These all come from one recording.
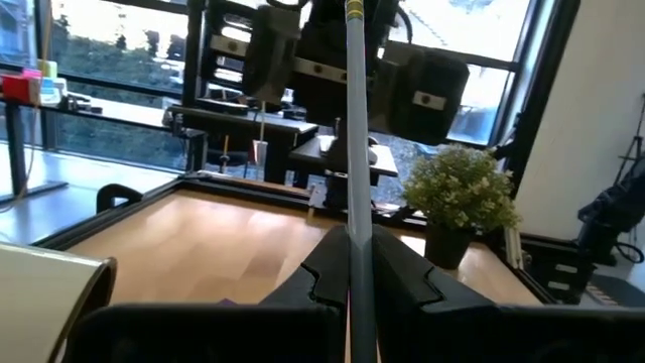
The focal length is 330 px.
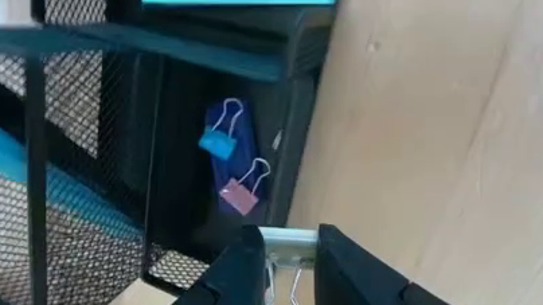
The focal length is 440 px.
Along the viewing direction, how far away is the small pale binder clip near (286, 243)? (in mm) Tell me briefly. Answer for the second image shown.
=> Looks like 96 millimeters.
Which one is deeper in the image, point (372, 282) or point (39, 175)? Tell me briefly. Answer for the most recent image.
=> Farther: point (39, 175)
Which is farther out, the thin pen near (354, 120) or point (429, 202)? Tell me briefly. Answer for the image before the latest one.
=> The farther one is point (429, 202).
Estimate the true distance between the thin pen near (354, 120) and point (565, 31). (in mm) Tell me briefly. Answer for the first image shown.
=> It's about 726 millimeters.
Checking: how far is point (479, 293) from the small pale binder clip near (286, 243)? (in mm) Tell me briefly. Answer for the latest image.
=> Looks like 120 millimeters.
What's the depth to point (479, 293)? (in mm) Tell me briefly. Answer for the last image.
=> Approximately 178 millimeters.
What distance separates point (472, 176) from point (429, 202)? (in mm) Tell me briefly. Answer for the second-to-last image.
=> About 76 millimeters, straight-line.
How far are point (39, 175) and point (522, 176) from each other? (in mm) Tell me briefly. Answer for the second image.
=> Around 164 millimeters.
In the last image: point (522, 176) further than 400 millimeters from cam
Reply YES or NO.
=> NO.
